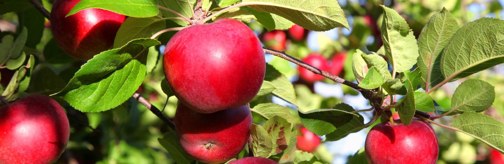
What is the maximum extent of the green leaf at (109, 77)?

Approx. 8.1 cm.

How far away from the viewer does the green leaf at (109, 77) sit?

Approx. 46.4 cm.

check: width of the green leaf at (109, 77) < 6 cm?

Yes.

